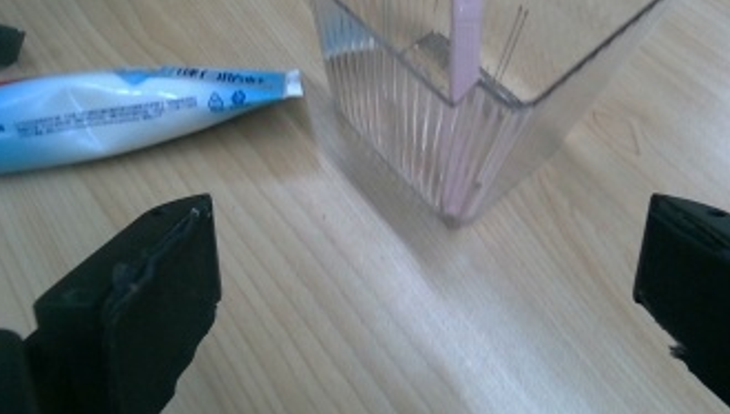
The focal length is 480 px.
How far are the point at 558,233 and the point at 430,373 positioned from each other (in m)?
0.089

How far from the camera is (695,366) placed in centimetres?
7.6

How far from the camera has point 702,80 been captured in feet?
0.847

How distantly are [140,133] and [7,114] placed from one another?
0.183 feet

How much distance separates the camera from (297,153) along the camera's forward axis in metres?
0.245

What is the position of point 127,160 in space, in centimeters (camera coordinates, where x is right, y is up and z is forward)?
(-12.0, 2.4, 24.6)

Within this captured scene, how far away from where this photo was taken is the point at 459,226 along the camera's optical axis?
228 millimetres

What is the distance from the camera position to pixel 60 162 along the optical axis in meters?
0.234

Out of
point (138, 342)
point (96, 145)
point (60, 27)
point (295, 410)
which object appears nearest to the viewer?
point (138, 342)

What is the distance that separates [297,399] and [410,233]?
86mm

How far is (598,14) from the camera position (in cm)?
19.5

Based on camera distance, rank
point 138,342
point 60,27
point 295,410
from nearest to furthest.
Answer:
point 138,342 < point 295,410 < point 60,27

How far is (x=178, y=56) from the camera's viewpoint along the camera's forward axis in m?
0.273

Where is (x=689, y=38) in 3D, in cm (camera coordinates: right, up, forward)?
(19.2, 9.9, 27.1)

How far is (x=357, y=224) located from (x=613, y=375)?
12.8cm

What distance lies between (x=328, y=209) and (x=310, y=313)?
0.050 m

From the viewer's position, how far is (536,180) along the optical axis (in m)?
0.236

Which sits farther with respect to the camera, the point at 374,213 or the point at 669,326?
the point at 374,213

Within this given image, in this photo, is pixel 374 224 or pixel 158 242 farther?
pixel 374 224

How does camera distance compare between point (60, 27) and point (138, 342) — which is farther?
point (60, 27)

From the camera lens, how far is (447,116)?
0.158 m

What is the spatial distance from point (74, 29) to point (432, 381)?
27.8 cm

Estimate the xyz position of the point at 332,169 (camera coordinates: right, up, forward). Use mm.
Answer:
(-16, 19, 241)
